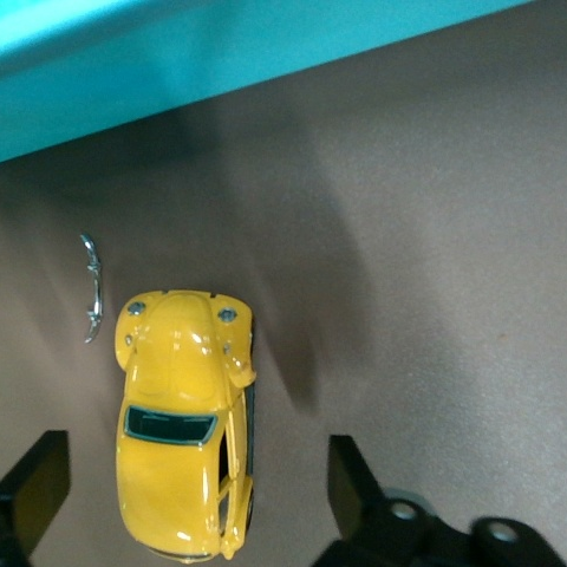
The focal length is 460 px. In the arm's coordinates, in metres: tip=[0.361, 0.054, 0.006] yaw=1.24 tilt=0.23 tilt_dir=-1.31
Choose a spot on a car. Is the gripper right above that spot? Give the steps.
Car: at (182, 430)
Where the gripper would land: (199, 461)
Offset right in the image ≈ -0.001 m
Offset up in the image ≈ 0.020 m
Image right, in the arm's axes = (cos(yaw), sin(yaw)) = (cos(1.24), sin(1.24)) = (0.325, 0.946)
Image up, in the arm's axes = (-sin(yaw), cos(yaw)) = (-0.946, 0.325)
Move = offset right × image right + offset up × image up = -0.001 × (0.325, 0.946) + 0.020 × (-0.946, 0.325) = (-0.019, 0.006) m
Target = tip + move = (0.361, 0.054) + (-0.019, 0.006) = (0.342, 0.060) m
Distance to move = √((-0.019)² + 0.006²) = 0.01992 m
Lined up (within 0.02 m)? 0.01992 < 0.02, so yes
